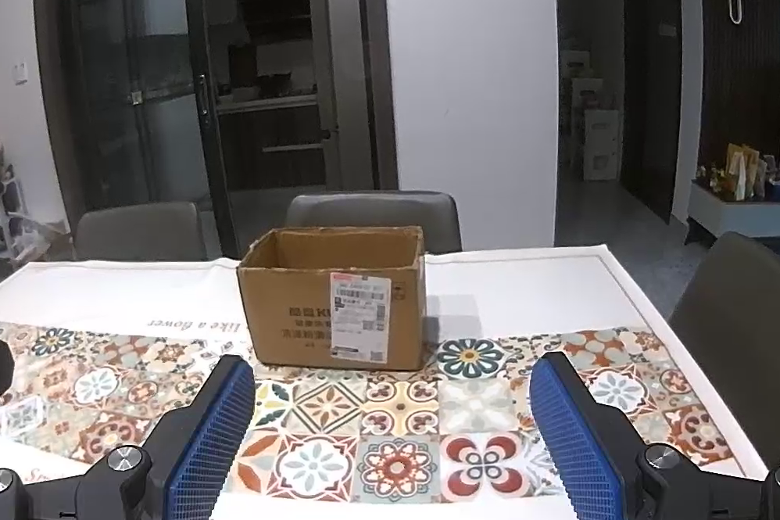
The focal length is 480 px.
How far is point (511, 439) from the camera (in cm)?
48.3
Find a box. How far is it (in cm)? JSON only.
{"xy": [329, 298], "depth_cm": 57.9}
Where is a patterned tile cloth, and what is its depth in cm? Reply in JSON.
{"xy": [446, 432], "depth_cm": 50.6}
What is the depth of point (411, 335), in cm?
58.7
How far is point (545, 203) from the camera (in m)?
1.719
